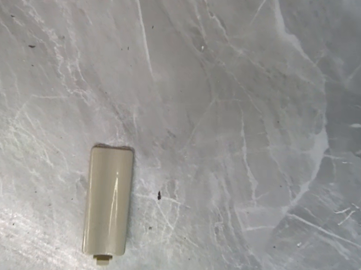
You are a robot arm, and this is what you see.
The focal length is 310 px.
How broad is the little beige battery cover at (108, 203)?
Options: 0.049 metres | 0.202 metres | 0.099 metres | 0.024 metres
0.024 metres
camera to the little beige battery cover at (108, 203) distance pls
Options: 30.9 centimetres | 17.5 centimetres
17.5 centimetres
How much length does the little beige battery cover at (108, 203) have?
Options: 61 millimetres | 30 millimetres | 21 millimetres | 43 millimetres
61 millimetres
